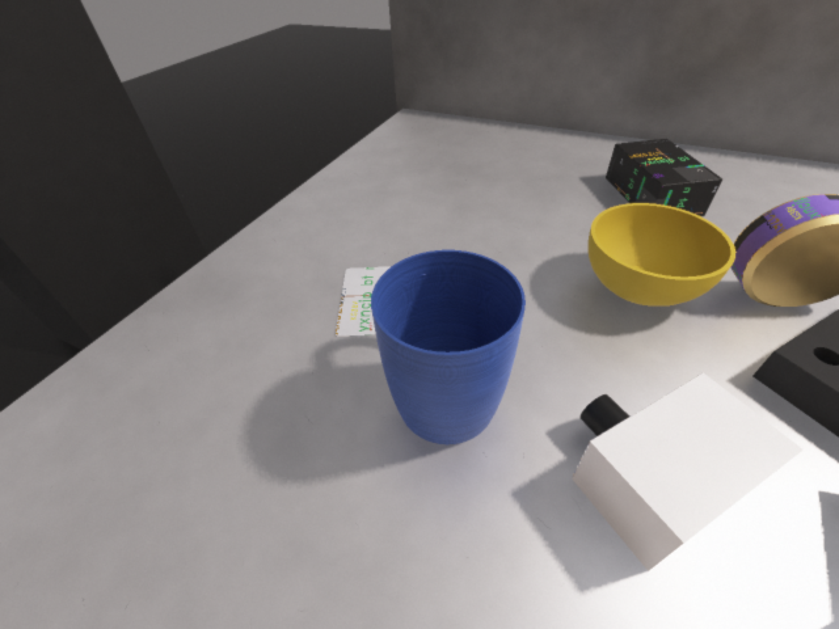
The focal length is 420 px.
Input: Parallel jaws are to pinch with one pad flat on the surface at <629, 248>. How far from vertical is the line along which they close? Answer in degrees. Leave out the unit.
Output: 48
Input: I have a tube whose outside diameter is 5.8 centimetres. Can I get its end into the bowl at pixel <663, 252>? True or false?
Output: true
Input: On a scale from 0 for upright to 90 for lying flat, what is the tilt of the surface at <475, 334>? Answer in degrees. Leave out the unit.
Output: 5
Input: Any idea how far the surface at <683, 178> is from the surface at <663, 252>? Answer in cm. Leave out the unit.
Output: 9.6
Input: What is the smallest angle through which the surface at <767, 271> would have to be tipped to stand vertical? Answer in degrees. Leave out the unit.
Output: 0
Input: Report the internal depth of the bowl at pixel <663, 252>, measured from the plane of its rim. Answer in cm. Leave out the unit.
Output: 4.7
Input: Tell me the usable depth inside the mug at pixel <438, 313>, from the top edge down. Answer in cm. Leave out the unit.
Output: 9.3
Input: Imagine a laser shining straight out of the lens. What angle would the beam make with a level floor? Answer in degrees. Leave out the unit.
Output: 45
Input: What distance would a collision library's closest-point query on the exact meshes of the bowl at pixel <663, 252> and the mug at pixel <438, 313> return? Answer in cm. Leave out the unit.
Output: 11.2
